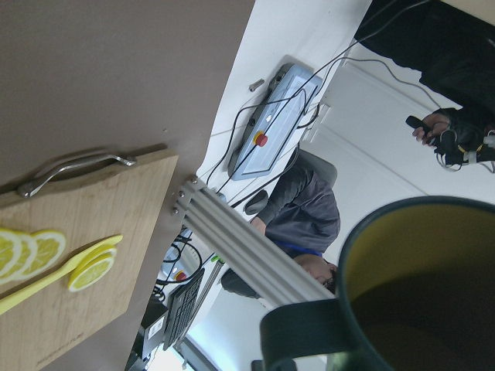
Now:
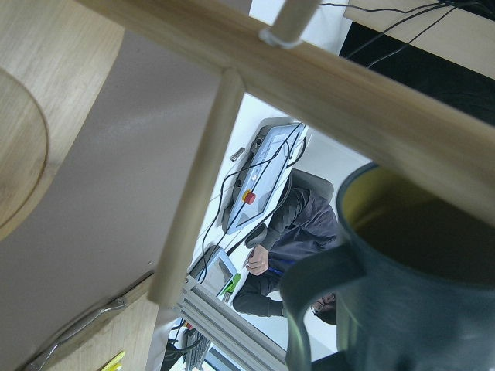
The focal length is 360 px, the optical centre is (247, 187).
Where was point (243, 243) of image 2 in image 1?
[243, 205]
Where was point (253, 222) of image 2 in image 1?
[258, 179]
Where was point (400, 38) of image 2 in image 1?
out of view
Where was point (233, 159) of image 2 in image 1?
[251, 89]
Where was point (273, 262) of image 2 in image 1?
hidden
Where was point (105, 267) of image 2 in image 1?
[122, 97]
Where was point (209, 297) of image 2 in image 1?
[219, 200]
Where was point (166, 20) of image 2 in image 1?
out of view
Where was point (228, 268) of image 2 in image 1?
hidden
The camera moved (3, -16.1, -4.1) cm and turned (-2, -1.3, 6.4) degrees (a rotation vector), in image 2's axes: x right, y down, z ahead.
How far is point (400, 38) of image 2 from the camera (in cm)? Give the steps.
In image 1: out of view, so can't triangulate
Estimated depth ≈ 80.7 cm
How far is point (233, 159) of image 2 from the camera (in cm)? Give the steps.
In image 1: (251, 89)
Lens distortion: small
Corrected for the turn = (251, 89) rotated by (2, 1.3, -6.4) degrees = (247, 75)
Parallax in y = 75 − 159 = -84 px
Pixels from centre = 75 − 187 = -112 px
Depth = (focal length × move down − pixels from centre × move ahead) ÷ parallax = (360 × (-16.1) − (-112) × (-4.1)) ÷ (-84) = (-5796 − 459.2) ÷ (-84) = -6255.2 ÷ (-84) = 74.5 cm
